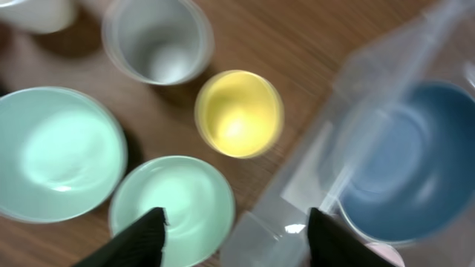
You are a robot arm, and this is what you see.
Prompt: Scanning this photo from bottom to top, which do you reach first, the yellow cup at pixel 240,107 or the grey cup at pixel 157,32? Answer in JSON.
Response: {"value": "the yellow cup"}

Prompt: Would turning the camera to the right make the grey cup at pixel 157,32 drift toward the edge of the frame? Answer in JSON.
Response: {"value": "yes"}

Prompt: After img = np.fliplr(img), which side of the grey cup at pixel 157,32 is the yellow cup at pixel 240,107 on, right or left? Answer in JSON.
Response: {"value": "left"}

